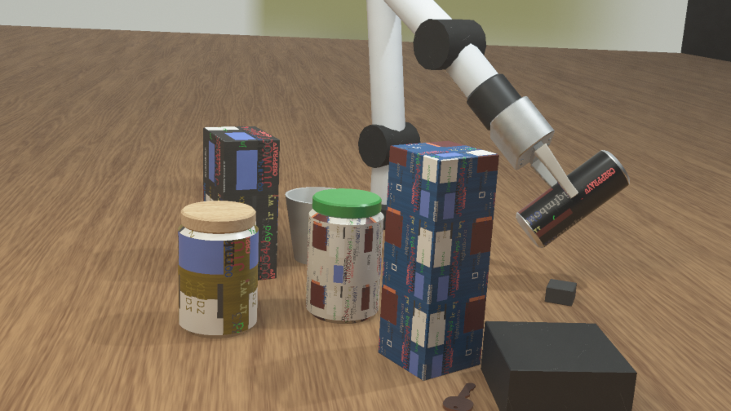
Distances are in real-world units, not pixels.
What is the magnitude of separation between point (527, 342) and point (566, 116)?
1.836 metres

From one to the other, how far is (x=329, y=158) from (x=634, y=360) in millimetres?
982

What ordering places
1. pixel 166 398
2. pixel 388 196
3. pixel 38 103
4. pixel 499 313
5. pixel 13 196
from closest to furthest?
pixel 166 398 → pixel 388 196 → pixel 499 313 → pixel 13 196 → pixel 38 103

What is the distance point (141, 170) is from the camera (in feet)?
5.108

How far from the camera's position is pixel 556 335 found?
77.6 cm

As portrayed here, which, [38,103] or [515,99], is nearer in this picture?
[515,99]

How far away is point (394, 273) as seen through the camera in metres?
0.803

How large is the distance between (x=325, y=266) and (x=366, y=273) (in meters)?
0.043

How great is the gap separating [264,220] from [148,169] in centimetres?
63.0

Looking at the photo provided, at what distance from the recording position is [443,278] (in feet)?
2.519

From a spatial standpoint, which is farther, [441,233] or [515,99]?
[515,99]

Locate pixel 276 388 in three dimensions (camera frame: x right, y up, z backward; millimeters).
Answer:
(-79, -161, -756)

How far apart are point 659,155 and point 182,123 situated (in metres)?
1.115

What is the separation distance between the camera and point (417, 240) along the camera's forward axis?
769 millimetres

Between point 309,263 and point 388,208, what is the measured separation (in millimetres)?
148

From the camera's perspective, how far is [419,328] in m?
0.780

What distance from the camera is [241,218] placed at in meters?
0.832

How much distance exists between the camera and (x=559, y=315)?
3.146 ft

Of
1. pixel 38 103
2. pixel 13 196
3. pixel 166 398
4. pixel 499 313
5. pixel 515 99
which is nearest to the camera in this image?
pixel 166 398

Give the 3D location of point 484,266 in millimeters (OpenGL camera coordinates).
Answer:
(110, -56, -795)

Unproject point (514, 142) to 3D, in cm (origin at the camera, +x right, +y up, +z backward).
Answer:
(17.3, 7.3, -99.8)

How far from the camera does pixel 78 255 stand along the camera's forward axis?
1.078 meters

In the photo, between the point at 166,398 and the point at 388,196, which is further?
the point at 388,196
